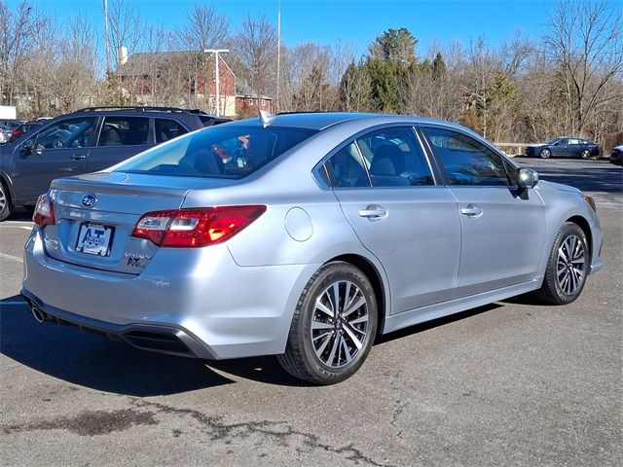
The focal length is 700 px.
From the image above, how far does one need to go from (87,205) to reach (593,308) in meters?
4.43

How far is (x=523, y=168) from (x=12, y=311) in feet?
14.4

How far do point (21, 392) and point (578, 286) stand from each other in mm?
4707

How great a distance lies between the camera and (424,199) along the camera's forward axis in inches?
187

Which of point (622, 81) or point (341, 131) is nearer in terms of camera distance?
point (341, 131)

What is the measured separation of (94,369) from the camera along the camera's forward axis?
4531mm

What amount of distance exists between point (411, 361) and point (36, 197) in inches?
325

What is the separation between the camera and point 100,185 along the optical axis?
13.4ft

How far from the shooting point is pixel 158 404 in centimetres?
397

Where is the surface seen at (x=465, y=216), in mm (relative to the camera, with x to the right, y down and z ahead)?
(1104, -122, 5023)

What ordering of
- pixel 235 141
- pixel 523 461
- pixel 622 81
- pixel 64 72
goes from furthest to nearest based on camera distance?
pixel 622 81 > pixel 64 72 > pixel 235 141 > pixel 523 461

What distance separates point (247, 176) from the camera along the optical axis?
4.04 m

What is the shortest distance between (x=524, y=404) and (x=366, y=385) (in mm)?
922

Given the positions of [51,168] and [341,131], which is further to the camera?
[51,168]

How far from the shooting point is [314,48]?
48.8 m

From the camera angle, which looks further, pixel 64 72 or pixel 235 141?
pixel 64 72

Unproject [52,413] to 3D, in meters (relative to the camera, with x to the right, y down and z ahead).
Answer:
(-1.41, 0.98, 3.82)

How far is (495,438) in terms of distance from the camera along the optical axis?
3.57 meters

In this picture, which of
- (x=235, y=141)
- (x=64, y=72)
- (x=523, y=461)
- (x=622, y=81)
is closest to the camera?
(x=523, y=461)

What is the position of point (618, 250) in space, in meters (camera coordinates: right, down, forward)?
(4.04, 0.22, 9.24)

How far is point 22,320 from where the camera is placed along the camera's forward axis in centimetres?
561

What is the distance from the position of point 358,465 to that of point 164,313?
1246 millimetres

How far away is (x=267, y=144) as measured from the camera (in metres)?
4.53
